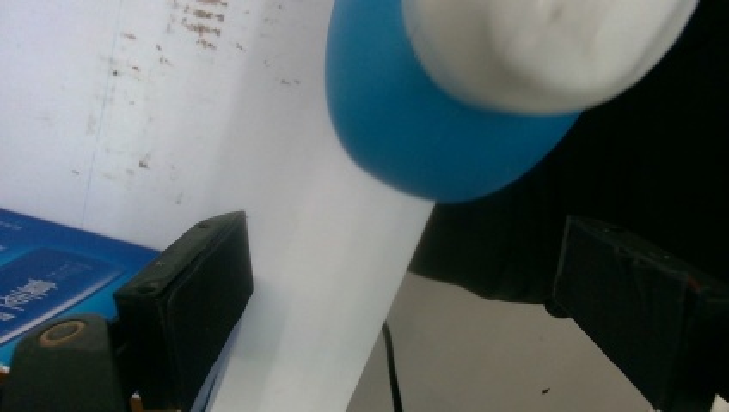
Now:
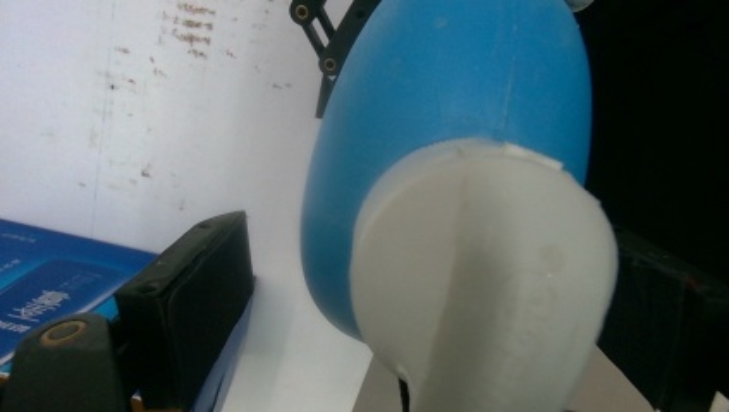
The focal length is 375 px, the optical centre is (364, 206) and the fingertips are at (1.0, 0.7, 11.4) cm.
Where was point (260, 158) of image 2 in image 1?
[263, 155]
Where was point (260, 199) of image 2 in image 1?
[259, 197]
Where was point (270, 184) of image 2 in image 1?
[271, 182]
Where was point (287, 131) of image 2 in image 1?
[293, 128]
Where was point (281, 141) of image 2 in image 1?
[285, 138]
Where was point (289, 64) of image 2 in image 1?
[299, 61]
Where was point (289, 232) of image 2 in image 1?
[285, 231]
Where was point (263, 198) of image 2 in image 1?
[263, 196]
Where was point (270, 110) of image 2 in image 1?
[277, 106]
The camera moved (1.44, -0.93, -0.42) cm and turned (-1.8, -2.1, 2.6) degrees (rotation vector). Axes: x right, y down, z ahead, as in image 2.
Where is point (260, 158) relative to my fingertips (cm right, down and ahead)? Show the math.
Same point in image 1: (263, 155)
Lens distortion: small
Corrected for the turn = (263, 155) rotated by (1.8, 2.1, -2.6) degrees = (275, 148)
Parallax in x = 275 − 260 = 15 px
Pixels from centre = 275 − 364 = -89 px
Depth = (focal length × move right − pixels from centre × move ahead) / parallax = (375 × 1.44 − (-89) × (-0.42)) / 15 = (540 − 37.38) / 15 = 502.62 / 15 = 33.5 cm
Right of the camera = (x − centre x) × depth / focal length = (260 − 364) × 33.5 / 375 = -9.3 cm
Down from the camera = (y − centre y) × depth / focal length = (158 − 206) × 33.5 / 375 = -4.3 cm
From the fingertips = (right, down, depth) − fingertips = (-9.3, -4.3, 33.5) − (1.0, 0.7, 11.4) = (-10.3, -5.0, 22.1) cm
Between the fingers? no
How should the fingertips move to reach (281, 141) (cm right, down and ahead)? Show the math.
Same point in image 1: (285, 138)
Lens distortion: small
Corrected for the turn = (285, 138) rotated by (1.8, 2.1, -2.6) degrees = (296, 130)
Parallax in x = 296 − 281 = 15 px
Pixels from centre = 296 − 364 = -68 px
Depth = (focal length × move right − pixels from centre × move ahead) / parallax = (375 × 1.44 − (-68) × (-0.42)) / 15 = (540 − 28.56) / 15 = 511.44 / 15 = 34.1 cm
Right of the camera = (x − centre x) × depth / focal length = (281 − 364) × 34.1 / 375 = -7.5 cm
Down from the camera = (y − centre y) × depth / focal length = (141 − 206) × 34.1 / 375 = -5.9 cm
From the fingertips = (right, down, depth) − fingertips = (-7.5, -5.9, 34.1) − (1.0, 0.7, 11.4) = (-8.5, -6.6, 22.7) cm
Between the fingers? no
